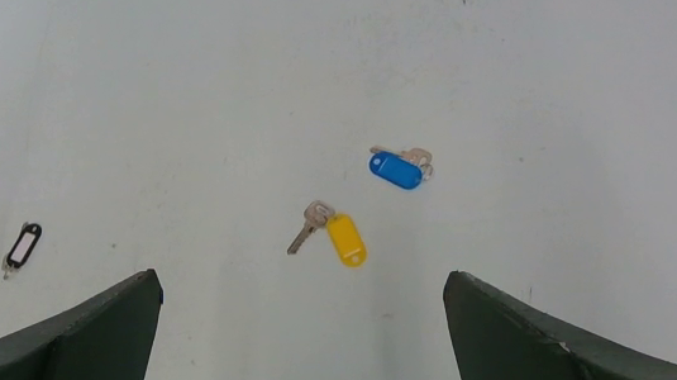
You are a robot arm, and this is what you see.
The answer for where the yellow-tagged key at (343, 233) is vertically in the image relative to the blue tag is down.
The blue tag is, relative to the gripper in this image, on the right.
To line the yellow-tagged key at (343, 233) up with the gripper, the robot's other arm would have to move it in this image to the left.
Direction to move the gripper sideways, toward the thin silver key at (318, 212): right.
